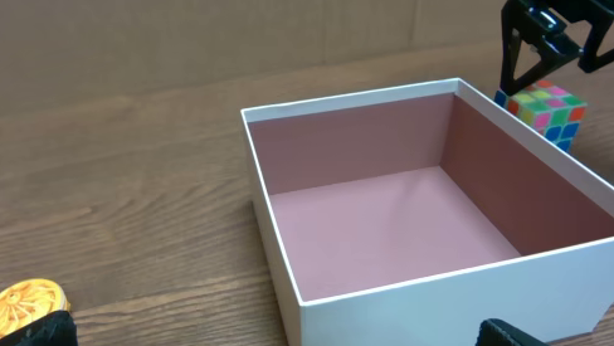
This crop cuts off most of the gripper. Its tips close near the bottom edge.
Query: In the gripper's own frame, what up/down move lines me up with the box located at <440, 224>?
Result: down by 10.2 centimeters
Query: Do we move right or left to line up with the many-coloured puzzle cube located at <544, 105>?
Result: right
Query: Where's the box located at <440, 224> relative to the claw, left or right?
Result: right
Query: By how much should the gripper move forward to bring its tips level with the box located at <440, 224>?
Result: 21.7 centimeters
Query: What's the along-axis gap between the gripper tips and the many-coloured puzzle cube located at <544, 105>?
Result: 29.8 centimeters
